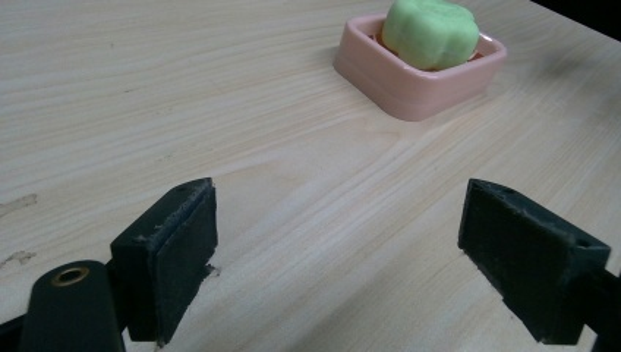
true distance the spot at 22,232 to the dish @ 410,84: 21 cm
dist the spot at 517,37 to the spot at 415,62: 23 cm
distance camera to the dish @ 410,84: 20 cm
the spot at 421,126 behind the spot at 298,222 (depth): 7 cm
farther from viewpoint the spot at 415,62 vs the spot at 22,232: the spot at 415,62
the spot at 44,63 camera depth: 19 cm
